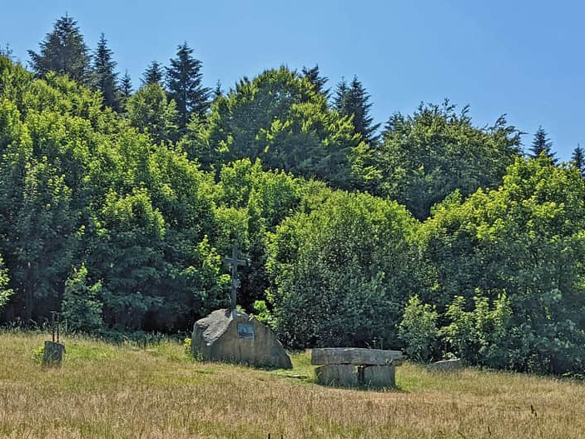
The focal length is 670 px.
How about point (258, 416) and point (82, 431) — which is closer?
point (82, 431)

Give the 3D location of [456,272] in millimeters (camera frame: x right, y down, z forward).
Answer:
(7702, 2501, 31422)

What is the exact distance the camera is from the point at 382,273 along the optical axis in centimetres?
3152

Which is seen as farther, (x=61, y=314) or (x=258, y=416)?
(x=61, y=314)

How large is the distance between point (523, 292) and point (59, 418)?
22.7 m

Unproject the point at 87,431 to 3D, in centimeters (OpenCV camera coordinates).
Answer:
(-301, 311, 977)

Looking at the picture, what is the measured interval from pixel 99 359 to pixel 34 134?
17428 mm

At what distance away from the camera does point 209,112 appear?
57.4m

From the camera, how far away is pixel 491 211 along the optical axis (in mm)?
30438

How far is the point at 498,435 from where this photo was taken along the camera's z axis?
1086 cm

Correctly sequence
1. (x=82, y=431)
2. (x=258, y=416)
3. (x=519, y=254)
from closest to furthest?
(x=82, y=431), (x=258, y=416), (x=519, y=254)

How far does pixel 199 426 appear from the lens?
1063cm

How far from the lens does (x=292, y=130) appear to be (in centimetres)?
5110

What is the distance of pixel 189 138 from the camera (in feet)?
180

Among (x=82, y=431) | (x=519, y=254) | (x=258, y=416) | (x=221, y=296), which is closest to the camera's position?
(x=82, y=431)

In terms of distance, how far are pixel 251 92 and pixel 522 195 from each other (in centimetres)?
2875

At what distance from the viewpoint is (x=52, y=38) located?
213 feet

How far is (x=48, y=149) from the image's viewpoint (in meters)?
33.7

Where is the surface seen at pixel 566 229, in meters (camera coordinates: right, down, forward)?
(11.83, 0.43, 28.95)

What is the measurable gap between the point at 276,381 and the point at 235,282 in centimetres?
649

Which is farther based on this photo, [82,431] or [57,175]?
[57,175]

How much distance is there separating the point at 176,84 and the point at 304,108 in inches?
683

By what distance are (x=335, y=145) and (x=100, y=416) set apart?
4210 cm
